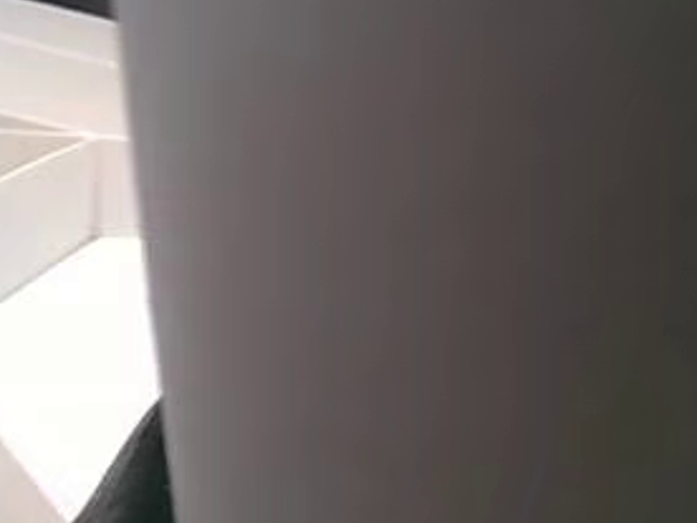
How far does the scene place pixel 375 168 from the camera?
2.03 inches

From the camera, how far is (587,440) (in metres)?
0.054

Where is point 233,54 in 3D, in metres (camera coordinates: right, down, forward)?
(-0.006, -0.011, 0.054)

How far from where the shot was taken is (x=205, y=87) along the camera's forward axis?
0.057 metres

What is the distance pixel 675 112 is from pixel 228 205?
0.083ft

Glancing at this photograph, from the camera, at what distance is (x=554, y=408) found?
2.10 inches

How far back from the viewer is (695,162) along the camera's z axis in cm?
4.7

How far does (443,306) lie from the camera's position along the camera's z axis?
53 millimetres

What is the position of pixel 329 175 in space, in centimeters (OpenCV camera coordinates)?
(-0.1, -0.5, 5.3)

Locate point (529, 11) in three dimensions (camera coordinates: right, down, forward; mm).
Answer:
(8, -12, 46)

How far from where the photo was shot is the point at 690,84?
0.150 feet

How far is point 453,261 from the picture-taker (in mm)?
52

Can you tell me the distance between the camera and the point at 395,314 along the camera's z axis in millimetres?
54
